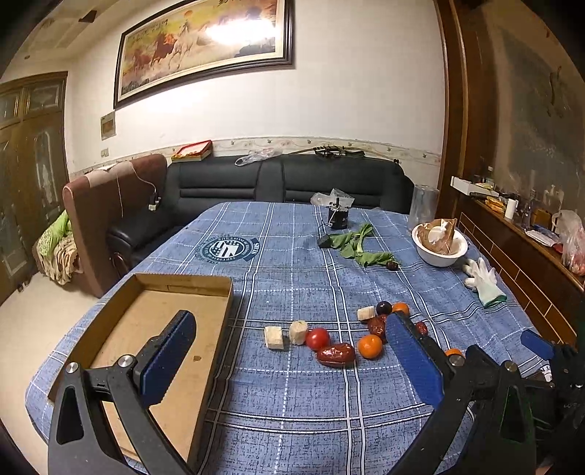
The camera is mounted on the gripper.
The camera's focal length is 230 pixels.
I need to know which is nearer the camera, pixel (356, 98) or pixel (302, 356). Answer: pixel (302, 356)
I need to know which is nearer the camera, pixel (360, 122) or pixel (174, 335). Answer: pixel (174, 335)
What's the depth to pixel (293, 198) in m? No need to be exact. Answer: 1.4
What's the depth to pixel (248, 160) in m? No need to be exact. Answer: 1.4
